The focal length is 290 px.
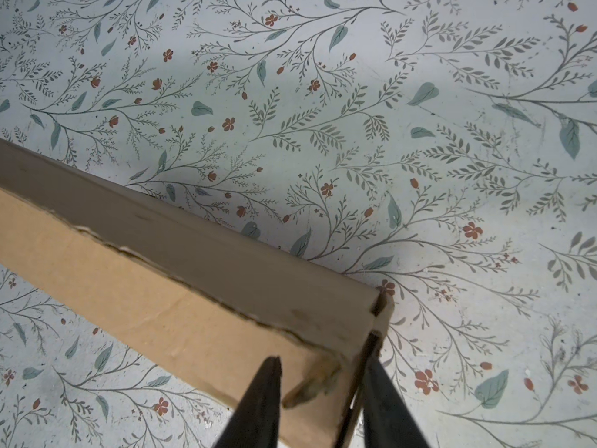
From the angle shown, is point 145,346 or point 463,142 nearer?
point 145,346

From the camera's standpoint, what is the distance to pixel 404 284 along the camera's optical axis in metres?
0.261

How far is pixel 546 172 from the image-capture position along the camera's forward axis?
237 millimetres

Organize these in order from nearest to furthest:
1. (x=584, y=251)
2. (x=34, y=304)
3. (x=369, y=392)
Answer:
1. (x=369, y=392)
2. (x=584, y=251)
3. (x=34, y=304)

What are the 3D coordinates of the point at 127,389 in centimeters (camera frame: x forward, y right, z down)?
(33.3, -17.7, 16.1)

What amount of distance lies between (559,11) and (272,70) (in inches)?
11.58

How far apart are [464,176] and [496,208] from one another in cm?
3.8

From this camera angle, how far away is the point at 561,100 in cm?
24.0

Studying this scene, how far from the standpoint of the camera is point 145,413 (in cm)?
32.2

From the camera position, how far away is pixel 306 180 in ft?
1.001

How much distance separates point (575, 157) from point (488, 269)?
0.385ft

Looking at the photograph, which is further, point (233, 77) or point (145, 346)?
point (233, 77)

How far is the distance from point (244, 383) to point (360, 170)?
0.215 meters

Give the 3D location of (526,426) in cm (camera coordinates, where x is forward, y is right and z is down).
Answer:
(22.0, 17.5, 14.4)

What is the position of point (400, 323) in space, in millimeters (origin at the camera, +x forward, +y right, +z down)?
(258, 91, 82)

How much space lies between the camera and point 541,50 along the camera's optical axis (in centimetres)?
25.0

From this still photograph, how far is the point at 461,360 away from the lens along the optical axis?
0.239m

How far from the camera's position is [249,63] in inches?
13.77

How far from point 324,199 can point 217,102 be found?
0.178 meters

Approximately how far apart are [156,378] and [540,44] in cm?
48.9

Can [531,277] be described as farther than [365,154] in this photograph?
No

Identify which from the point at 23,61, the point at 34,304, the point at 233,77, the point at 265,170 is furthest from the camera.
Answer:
the point at 23,61

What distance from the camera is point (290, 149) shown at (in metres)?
0.316
